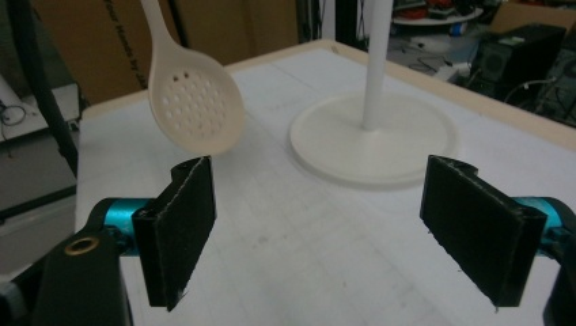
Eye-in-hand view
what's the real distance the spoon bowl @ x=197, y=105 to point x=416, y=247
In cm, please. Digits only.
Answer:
24.8
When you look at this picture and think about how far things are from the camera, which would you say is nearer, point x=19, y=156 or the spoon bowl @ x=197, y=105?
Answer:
spoon bowl @ x=197, y=105
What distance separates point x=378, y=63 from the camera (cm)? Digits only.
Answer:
32.2
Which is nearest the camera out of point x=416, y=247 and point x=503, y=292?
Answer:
point x=503, y=292
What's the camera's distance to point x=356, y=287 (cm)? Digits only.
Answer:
22.8
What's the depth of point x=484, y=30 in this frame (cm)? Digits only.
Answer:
248.5
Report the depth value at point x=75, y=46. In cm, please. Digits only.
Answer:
154.8
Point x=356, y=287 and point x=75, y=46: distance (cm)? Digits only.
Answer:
190.5
